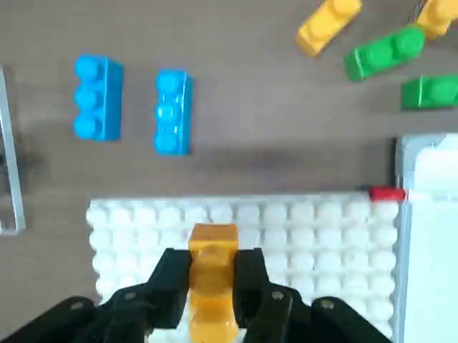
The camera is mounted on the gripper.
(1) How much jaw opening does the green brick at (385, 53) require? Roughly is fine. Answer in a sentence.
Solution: To fit around the green brick at (385, 53), the fingers should spread 3cm.
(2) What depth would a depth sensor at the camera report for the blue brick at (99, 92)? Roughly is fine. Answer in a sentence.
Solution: Relative to the camera, the blue brick at (99, 92) sits at a depth of 31cm.
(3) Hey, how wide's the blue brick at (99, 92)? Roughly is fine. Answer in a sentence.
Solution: The true width of the blue brick at (99, 92) is 6cm.
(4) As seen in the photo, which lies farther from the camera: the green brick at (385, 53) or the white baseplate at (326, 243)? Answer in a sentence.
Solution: Of the green brick at (385, 53) and the white baseplate at (326, 243), the one farther from the camera is the white baseplate.
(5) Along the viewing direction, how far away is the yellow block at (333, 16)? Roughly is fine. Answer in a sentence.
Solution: The z-distance from the camera to the yellow block at (333, 16) is 27cm.
